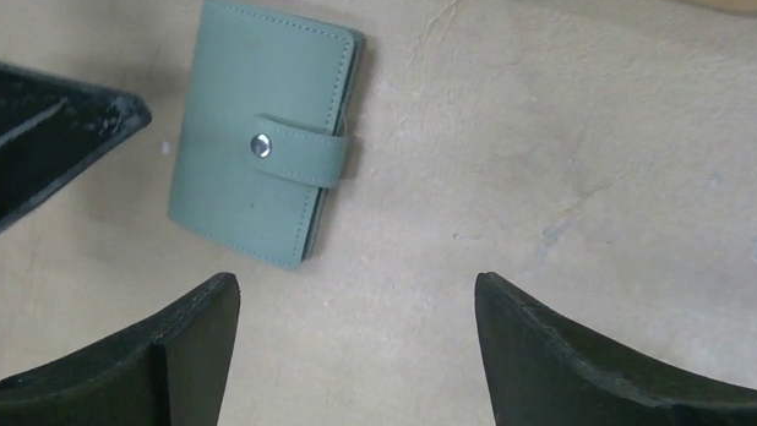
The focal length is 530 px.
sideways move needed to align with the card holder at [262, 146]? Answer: Left 4.0 cm
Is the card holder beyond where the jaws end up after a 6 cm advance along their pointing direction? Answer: Yes
